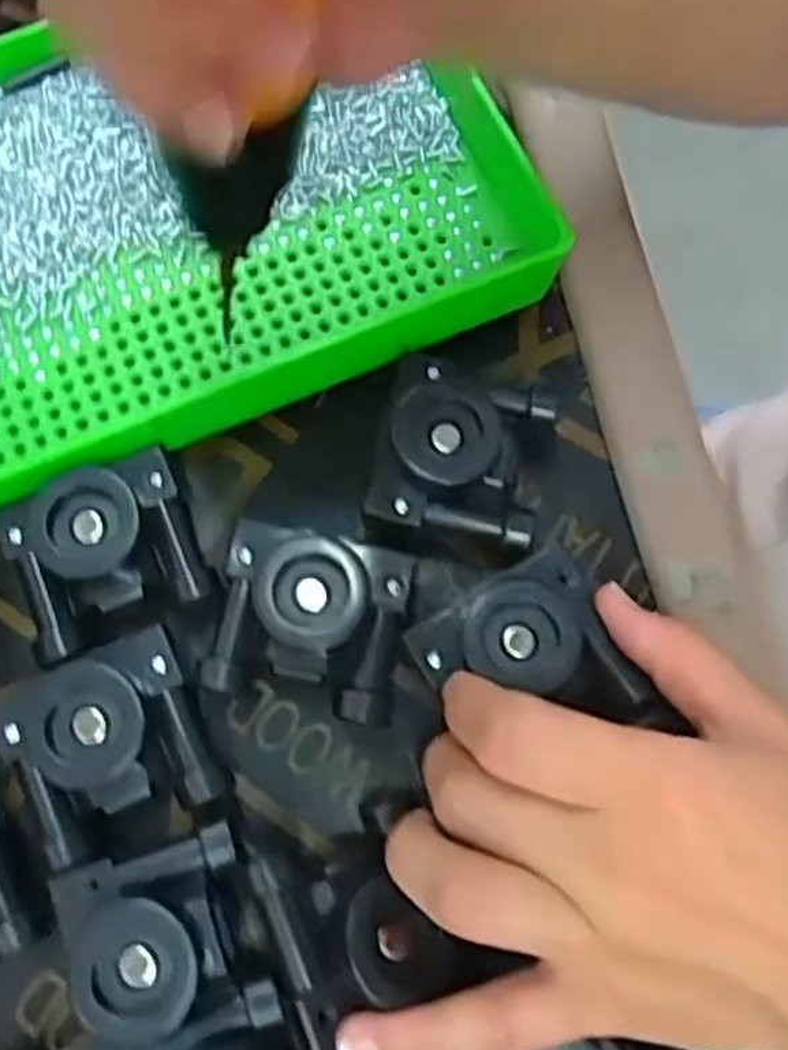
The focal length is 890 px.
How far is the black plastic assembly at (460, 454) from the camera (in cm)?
27.4
